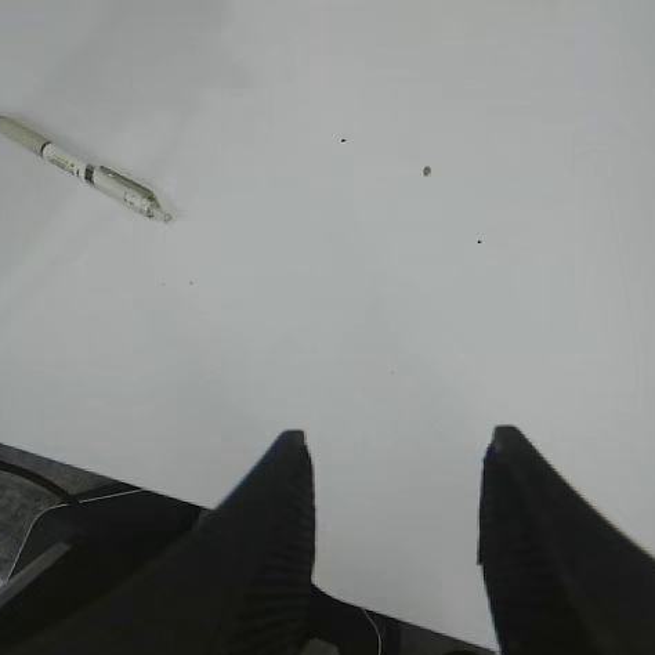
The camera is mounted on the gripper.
How far must the end effector move forward until its tips are level with the silver-grey pen, in m? Just the number.
Answer:
0.324
Exercise: find the lateral displacement from the fingertips to the silver-grey pen. [m]
Answer:
left: 0.159
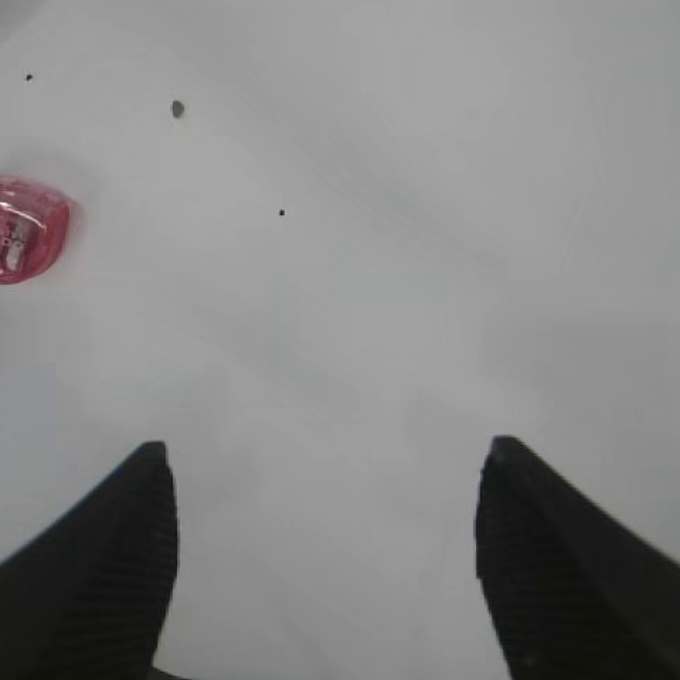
How far must the end effector move forward until its tips are level with the red pencil sharpener, in m? Just the number.
Answer:
0.164
Exercise: find the lateral displacement from the fingertips to the red pencil sharpener. [m]
Answer:
left: 0.116
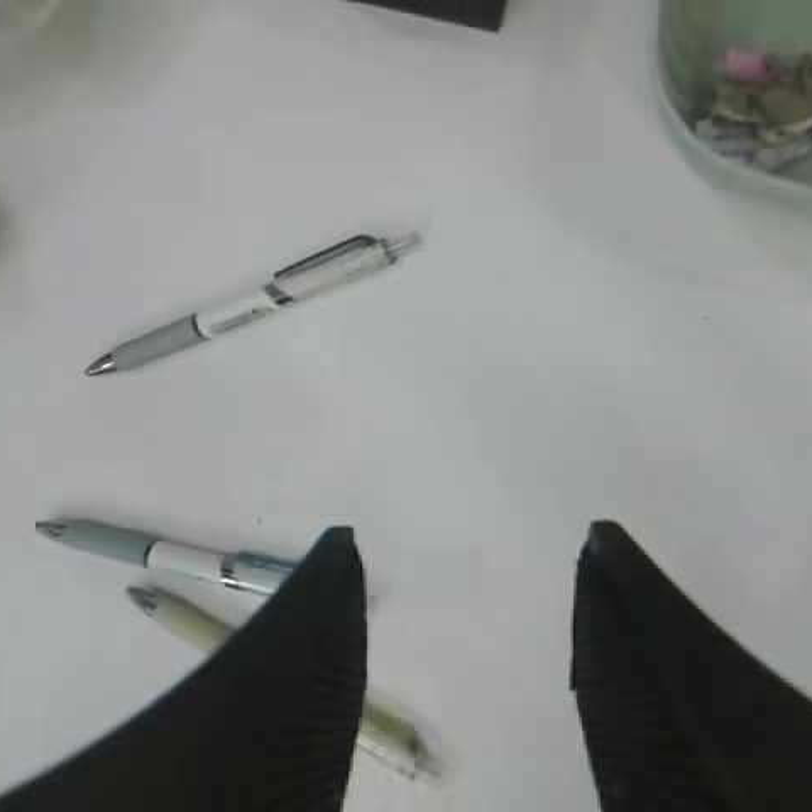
How far must the end effector move forward until its tips are level with the silver-grey pen at <364, 254>, in m? Just the number.
Answer:
0.211
Exercise: find the lateral displacement from the fingertips to the silver-grey pen at <364, 254>. [m]
Answer:
left: 0.034
